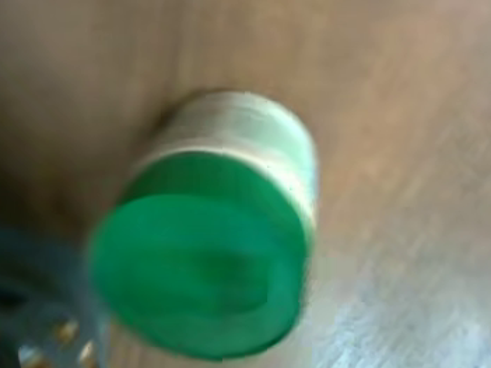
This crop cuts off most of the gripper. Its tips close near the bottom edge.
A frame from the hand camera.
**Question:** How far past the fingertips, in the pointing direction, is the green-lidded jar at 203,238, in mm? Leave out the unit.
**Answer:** 36

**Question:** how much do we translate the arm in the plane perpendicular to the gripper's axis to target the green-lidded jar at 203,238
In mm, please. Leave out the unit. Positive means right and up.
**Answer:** (-16, 8)

